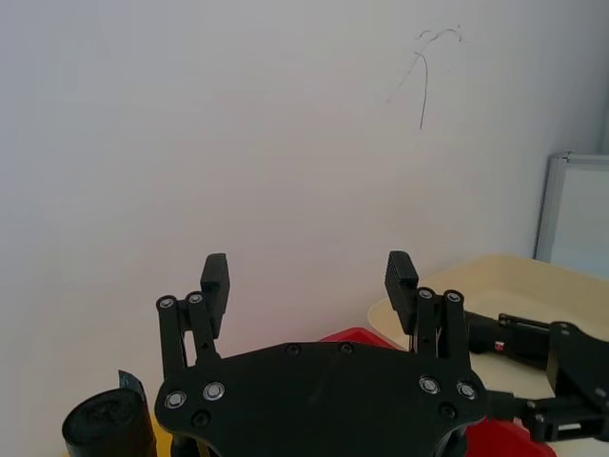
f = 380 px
(1) How far into the scene is pixel [490, 187], counting from the camera in centimetres?
Solution: 68.1 cm
(2) distance from camera to pixel [246, 92] in centimetres?
Solution: 39.6 cm
(3) Depth of pixel [278, 267] from the viewer in centimetres?
Solution: 47.2 cm
(4) Determine the distance from pixel [435, 189] to pixel [490, 187]. Use centimetres.
Solution: 14.9 cm
(5) Say which is nearer to the lens: pixel [186, 444] or pixel [435, 189].
Solution: pixel [186, 444]
(6) Tell me the distance from the camera to pixel [363, 105]. Use centimetres.
Solution: 48.7 cm
